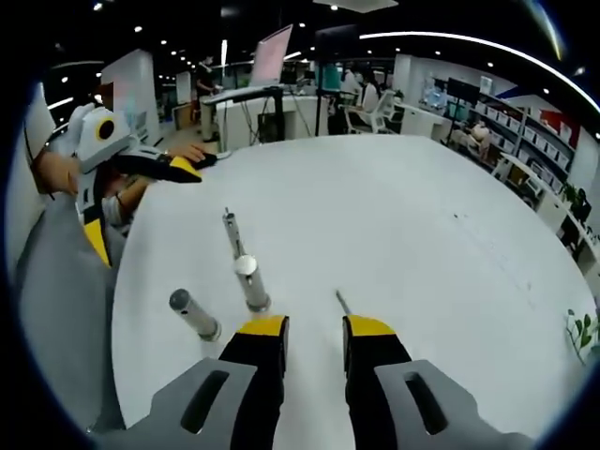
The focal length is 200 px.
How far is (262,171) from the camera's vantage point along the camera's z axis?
1.322ft

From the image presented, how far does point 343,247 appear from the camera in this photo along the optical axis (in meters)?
0.250

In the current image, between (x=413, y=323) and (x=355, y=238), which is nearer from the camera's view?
(x=413, y=323)

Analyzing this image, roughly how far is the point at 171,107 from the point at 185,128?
92.5 centimetres

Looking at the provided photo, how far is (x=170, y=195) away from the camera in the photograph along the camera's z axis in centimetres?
33.3

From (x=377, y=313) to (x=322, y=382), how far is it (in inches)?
3.53

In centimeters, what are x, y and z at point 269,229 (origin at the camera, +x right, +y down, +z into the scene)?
(-5.5, 0.0, 26.9)

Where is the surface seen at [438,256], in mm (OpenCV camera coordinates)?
(184, 39, 239)

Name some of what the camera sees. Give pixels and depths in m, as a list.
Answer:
- loose cotter pin [342,300]: 0.192 m

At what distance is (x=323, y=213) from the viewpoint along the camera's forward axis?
0.300 m

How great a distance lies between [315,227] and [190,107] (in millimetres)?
4931

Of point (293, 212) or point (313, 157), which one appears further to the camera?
point (313, 157)

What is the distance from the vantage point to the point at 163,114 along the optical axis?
3520mm

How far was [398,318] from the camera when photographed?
0.577ft

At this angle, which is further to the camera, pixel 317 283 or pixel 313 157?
pixel 313 157

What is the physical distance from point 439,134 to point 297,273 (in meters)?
4.057

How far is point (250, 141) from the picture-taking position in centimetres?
177.3

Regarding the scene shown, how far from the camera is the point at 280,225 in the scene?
27.7 cm
